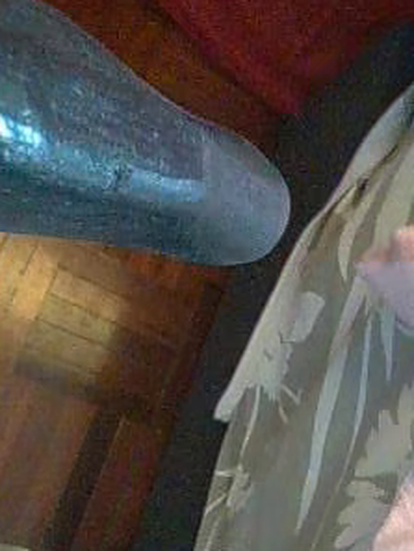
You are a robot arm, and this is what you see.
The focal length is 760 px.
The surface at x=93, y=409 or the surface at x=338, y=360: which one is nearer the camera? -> the surface at x=338, y=360
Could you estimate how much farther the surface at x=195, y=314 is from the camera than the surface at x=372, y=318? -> 12.1 inches
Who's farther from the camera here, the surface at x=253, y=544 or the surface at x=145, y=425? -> the surface at x=145, y=425
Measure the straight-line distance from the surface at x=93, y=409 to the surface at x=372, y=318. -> 13.1 inches
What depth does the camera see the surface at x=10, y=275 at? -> 26.3 inches
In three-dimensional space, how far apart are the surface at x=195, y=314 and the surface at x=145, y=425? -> 4.6 inches
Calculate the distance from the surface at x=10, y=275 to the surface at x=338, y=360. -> 13.8 inches
